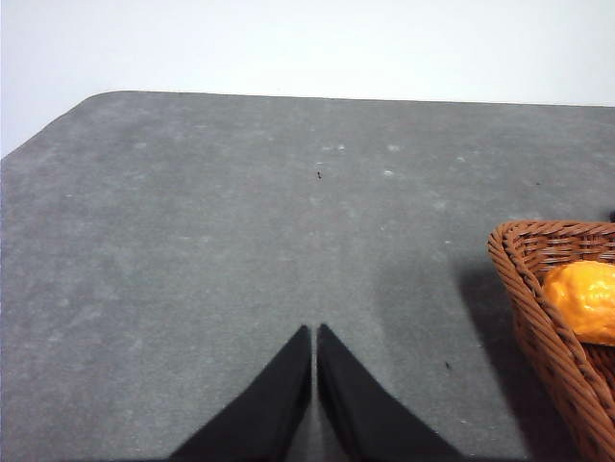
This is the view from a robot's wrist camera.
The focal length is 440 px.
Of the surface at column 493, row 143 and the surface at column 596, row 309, the surface at column 596, row 309 is higher.
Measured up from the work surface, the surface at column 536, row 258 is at 4.6 centimeters.
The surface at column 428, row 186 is 0.0 centimeters above the work surface.
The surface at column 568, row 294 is 5.3 centimeters above the work surface.
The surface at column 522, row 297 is 6.4 centimeters above the work surface.
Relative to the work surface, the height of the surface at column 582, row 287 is 5.8 centimeters.
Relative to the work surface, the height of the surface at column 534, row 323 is 6.3 centimeters.
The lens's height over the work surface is 21.3 centimeters.
